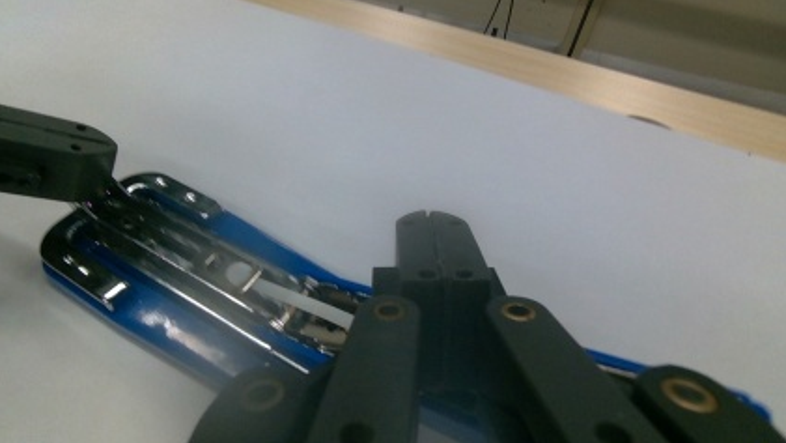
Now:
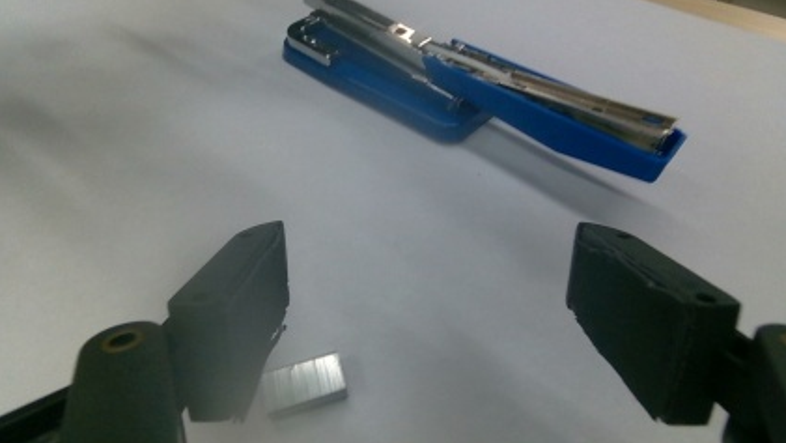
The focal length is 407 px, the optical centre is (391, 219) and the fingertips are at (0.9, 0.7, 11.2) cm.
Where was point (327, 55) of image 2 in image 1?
[106, 295]
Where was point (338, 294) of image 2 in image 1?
out of view
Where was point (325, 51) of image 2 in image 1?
[103, 288]
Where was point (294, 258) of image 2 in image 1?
out of view
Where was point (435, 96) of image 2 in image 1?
[284, 365]
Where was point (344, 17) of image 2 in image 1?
[125, 231]
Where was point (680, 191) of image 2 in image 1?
out of view
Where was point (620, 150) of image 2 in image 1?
out of view
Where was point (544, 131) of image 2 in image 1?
out of view
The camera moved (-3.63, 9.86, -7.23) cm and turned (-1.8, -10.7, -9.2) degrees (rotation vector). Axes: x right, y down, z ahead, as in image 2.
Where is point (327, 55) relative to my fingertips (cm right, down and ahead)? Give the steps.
In image 1: (106, 295)
Lens distortion: small
With the camera's turn undone = (106, 295) rotated by (1.8, 10.7, 9.2) degrees = (201, 239)
Parallax in y = 239 - 55 = 184 px
Pixels from centre = 239 - 219 = 20 px
Depth = (focal length * move down - pixels from centre * move ahead) / parallax = (407 * 9.86 - 20 * (-7.23)) / 184 = (4013.02 - (-144.6)) / 184 = 4157.62 / 184 = 22.6 cm
Right of the camera = (x - centre x) * depth / focal length = (327 - 391) * 22.6 / 407 = -3.6 cm
Down from the camera = (y - centre y) * depth / focal length = (55 - 219) * 22.6 / 407 = -9.1 cm
Offset = (right, down, depth) - fingertips = (-3.6, -9.1, 22.6) - (0.9, 0.7, 11.2) = (-4.5, -9.8, 11.4) cm
Between the fingers? no
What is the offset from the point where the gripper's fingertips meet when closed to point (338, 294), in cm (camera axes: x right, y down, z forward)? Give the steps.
In image 1: out of view, so can't triangulate
Depth by eye ~ 14.8 cm
Right of the camera = (x - centre x) * depth / focal length = (338 - 391) * 14.8 / 407 = -1.9 cm
Down from the camera = (y - centre y) * depth / focal length = (294 - 219) * 14.8 / 407 = 2.7 cm
Offset = (right, down, depth) - fingertips = (-1.9, 2.7, 14.8) - (0.9, 0.7, 11.2) = (-2.8, 2.0, 3.6) cm
Between the fingers? no
